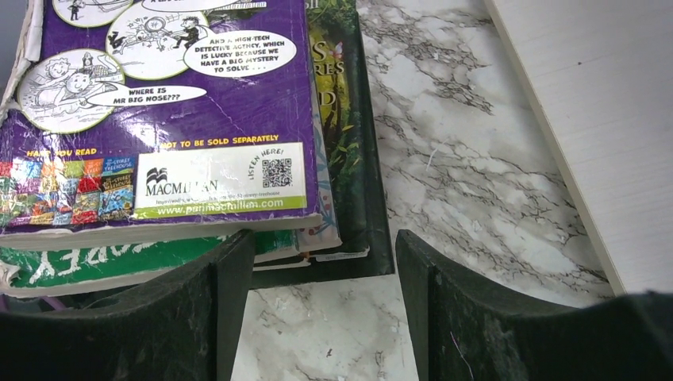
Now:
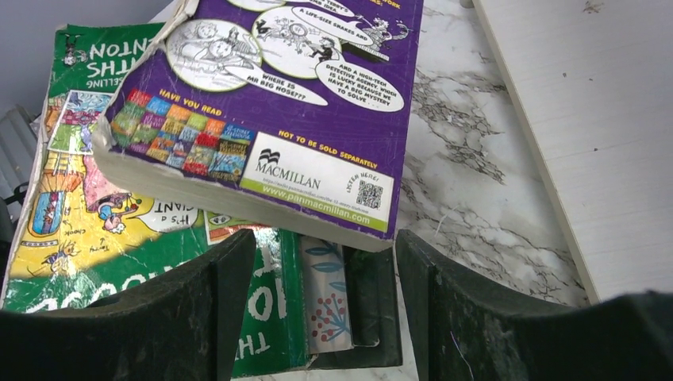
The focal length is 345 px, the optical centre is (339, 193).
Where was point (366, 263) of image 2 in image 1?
[353, 177]
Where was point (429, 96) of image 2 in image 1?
[415, 36]
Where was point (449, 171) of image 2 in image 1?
[437, 106]
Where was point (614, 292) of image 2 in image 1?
[600, 197]
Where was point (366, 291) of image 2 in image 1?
[354, 203]
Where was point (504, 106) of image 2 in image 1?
[490, 39]
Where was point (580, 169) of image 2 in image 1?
[564, 83]
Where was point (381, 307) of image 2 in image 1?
[370, 218]
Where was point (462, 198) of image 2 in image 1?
[451, 132]
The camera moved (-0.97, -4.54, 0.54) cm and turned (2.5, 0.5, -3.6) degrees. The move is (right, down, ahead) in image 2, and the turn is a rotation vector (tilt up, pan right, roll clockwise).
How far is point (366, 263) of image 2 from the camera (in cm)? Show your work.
Same point in image 1: (353, 177)
Lens distortion: small
Without the rotation = (353, 177) rotated by (-2.5, -0.5, 3.6) degrees = (350, 193)
Shift in y = 193 - 263 = -70 px
Pixels from centre = 193 - 193 = 0 px
Depth = (focal length × move down - pixels from centre × move ahead) / shift = (345 × (-4.54) - 0 × 0.54) / (-70) = (-1566.3 - 0) / (-70) = -1566.3 / (-70) = 22.4 cm
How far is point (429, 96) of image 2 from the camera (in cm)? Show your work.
Same point in image 1: (415, 36)
Lens distortion: small
Without the rotation = (415, 36) rotated by (-2.5, -0.5, 3.6) degrees = (420, 59)
Shift in y = 59 - 96 = -37 px
Pixels from centre = 59 - 193 = -134 px
Depth = (focal length × move down - pixels from centre × move ahead) / shift = (345 × (-4.54) - (-134) × 0.54) / (-37) = (-1566.3 - (-72.36)) / (-37) = -1493.94 / (-37) = 40.4 cm
